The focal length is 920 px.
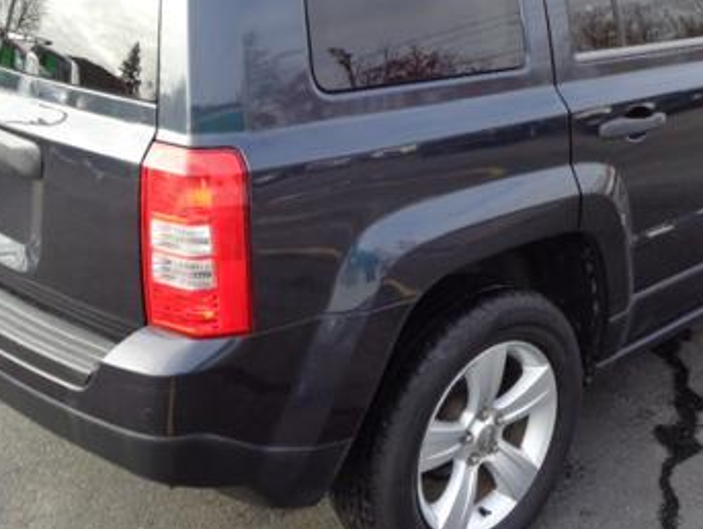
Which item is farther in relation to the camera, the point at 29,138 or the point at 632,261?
the point at 632,261

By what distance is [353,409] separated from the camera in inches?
84.5

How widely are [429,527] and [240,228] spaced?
102cm

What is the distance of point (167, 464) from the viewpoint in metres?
2.05

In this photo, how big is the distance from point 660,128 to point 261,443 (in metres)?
1.44

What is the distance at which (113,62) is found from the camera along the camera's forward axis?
1.98 metres

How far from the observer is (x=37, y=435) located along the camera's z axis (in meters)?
3.16

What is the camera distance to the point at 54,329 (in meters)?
2.23

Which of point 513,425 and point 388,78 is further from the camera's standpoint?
point 513,425

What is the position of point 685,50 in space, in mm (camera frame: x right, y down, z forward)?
(1021, -652, 2714)

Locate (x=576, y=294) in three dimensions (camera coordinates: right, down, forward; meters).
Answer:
(0.66, 0.09, 2.68)

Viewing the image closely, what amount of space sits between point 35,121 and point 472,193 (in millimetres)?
1011

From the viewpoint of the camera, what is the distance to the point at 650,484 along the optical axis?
2.88m

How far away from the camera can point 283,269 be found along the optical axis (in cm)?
193

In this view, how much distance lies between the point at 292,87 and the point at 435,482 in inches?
49.7

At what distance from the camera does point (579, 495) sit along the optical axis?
285cm

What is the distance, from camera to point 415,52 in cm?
211

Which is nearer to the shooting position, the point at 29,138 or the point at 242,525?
the point at 29,138

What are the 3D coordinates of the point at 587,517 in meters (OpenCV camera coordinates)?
(0.70, 0.74, 2.76)

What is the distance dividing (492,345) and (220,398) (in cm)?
75

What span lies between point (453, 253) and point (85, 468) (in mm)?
1508
